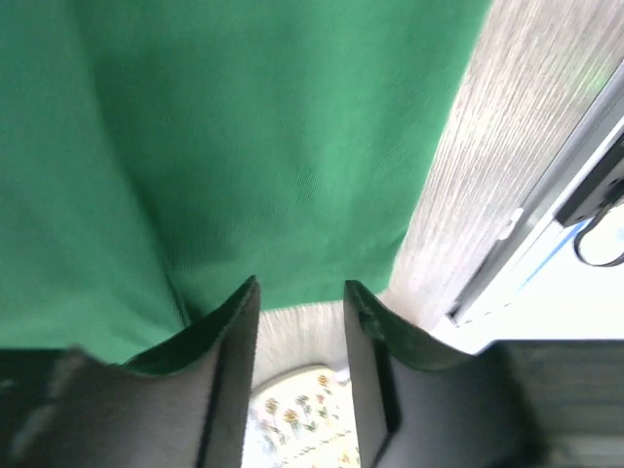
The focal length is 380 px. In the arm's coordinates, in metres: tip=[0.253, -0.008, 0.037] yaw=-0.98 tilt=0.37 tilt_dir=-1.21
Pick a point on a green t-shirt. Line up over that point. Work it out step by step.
Green t-shirt: at (274, 146)
Where the gripper would land: (285, 238)
Error right in the picture: about -0.002 m
Error up in the picture: about 0.052 m
Picture right, in the arm's axes = (cos(yaw), sin(yaw)) = (cos(-0.98), sin(-0.98)) = (0.557, -0.830)
Picture up, in the arm's axes = (-sin(yaw), cos(yaw)) = (0.830, 0.557)
Move = error right * picture right + error up * picture up = -0.002 * (0.557, -0.830) + 0.052 * (0.830, 0.557) = (0.042, 0.031) m
Goal = tip + move = (0.253, -0.008) + (0.042, 0.031) = (0.295, 0.023) m
Length of the move = sqrt(0.042^2 + 0.031^2) = 0.052 m
Lined up to begin with (within 0.02 m)? 0.052 >= 0.02, so no
